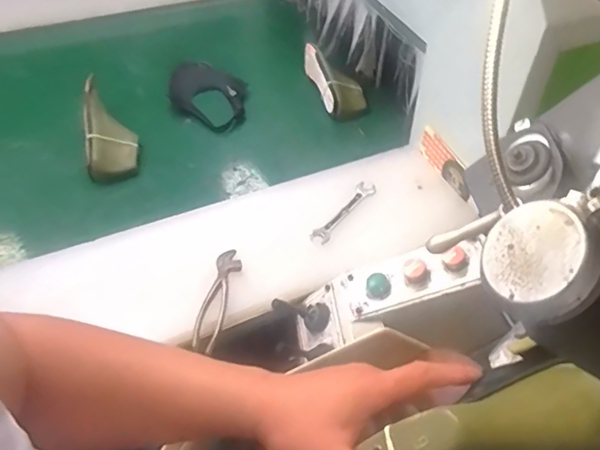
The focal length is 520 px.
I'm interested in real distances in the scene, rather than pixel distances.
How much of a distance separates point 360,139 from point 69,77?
72.6 cm

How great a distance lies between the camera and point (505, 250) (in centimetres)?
20.4

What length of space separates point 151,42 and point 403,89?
69.5 centimetres

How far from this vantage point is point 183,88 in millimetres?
1245

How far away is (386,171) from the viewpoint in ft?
3.349

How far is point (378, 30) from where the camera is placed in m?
1.083

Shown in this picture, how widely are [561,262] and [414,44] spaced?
2.929 feet

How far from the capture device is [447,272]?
74.7cm

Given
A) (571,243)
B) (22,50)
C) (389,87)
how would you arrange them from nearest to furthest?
1. (571,243)
2. (389,87)
3. (22,50)

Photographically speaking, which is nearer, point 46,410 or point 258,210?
point 46,410

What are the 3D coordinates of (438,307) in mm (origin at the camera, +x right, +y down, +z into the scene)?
(197, 118, 730)

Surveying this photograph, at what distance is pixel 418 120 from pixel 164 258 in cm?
54.6

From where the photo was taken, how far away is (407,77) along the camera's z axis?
1022 millimetres

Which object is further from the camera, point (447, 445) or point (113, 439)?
point (113, 439)

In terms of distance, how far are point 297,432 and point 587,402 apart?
195mm

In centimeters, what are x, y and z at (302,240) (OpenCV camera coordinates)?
(0.6, 2.7, 90.4)

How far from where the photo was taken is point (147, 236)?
0.935 metres

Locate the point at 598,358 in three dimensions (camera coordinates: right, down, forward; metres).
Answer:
(0.156, 0.070, 0.262)

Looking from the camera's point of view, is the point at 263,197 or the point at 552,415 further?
the point at 263,197

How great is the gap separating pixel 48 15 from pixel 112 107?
56.8cm

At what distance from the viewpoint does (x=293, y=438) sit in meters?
0.370

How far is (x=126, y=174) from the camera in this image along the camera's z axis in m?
1.073

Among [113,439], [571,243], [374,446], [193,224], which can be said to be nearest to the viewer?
[571,243]
